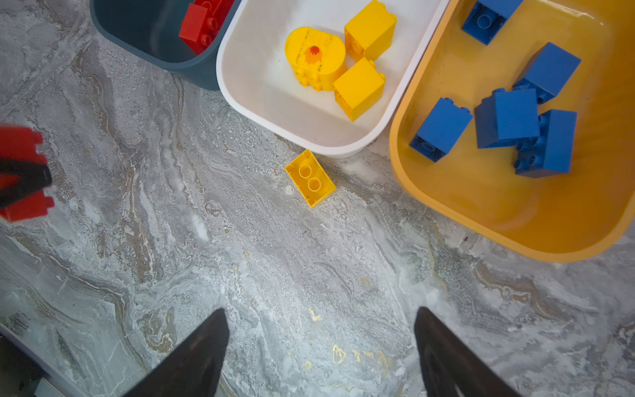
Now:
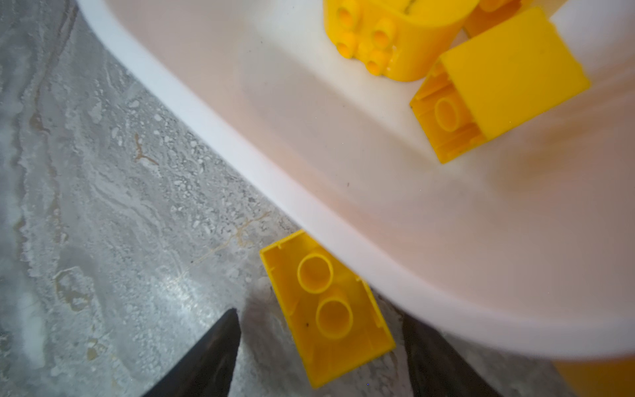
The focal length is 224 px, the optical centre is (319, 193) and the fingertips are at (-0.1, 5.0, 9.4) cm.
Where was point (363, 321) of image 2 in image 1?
[324, 183]
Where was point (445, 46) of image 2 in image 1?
[334, 79]
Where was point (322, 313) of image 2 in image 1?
[310, 184]
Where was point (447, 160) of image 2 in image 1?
[354, 120]
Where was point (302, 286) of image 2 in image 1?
[301, 176]
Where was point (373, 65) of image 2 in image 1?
[315, 88]
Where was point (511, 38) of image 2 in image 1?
[355, 73]
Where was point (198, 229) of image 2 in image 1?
[258, 173]
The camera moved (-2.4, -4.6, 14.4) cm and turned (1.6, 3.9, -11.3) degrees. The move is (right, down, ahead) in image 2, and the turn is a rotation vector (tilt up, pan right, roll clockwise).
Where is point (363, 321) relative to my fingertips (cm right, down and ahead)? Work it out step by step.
In image 1: (324, 183)
Lens distortion: small
Corrected for the turn = (324, 183) rotated by (-1.6, -3.9, 11.3) degrees = (310, 189)
Parallax in y = 189 - 321 = -132 px
Pixels from centre = 189 - 193 = -4 px
Depth = (focal length * move down - pixels from centre * move ahead) / parallax = (224 * (-4.6) - (-4) * 14.4) / (-132) = (-1030.4 - (-57.6)) / (-132) = -972.8 / (-132) = 7.4 cm
Right of the camera ≈ 1.5 cm
Down from the camera ≈ 4.0 cm
Offset = (right, down, depth) - fingertips = (1.5, 4.0, 7.4) - (-0.1, 5.0, 9.4) = (1.6, -1.0, -2.0) cm
Between the fingers? no
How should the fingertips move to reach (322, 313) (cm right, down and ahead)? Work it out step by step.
In image 1: (310, 184)
Lens distortion: small
Corrected for the turn = (310, 184) rotated by (-1.6, -3.9, 11.3) degrees = (296, 187)
Parallax in y = 187 - 313 = -126 px
Pixels from centre = 187 - 193 = -6 px
Depth = (focal length * move down - pixels from centre * move ahead) / parallax = (224 * (-4.6) - (-6) * 14.4) / (-126) = (-1030.4 - (-86.4)) / (-126) = -944 / (-126) = 7.5 cm
Right of the camera ≈ 0.1 cm
Down from the camera ≈ 3.8 cm
Offset = (right, down, depth) - fingertips = (0.1, 3.8, 7.5) - (-0.1, 5.0, 9.4) = (0.2, -1.2, -1.9) cm
Between the fingers? no
